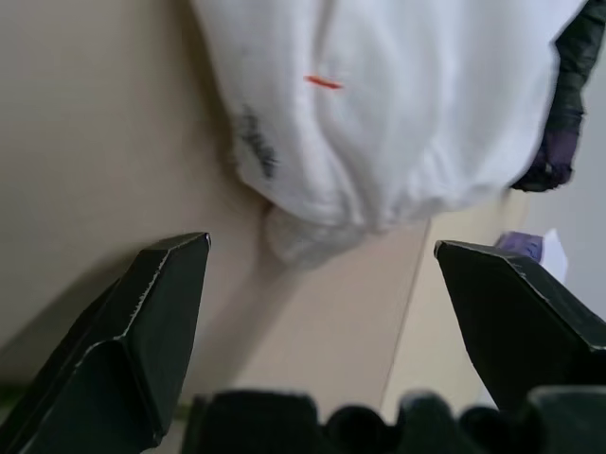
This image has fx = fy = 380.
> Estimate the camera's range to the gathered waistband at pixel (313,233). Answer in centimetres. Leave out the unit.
9.9
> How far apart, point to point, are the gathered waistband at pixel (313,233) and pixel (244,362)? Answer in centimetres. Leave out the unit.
5.6
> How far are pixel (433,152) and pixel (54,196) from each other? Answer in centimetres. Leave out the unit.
8.7
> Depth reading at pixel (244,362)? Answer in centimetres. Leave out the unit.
12.6
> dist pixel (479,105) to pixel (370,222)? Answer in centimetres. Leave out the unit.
4.6
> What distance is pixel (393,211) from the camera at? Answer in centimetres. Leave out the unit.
9.9
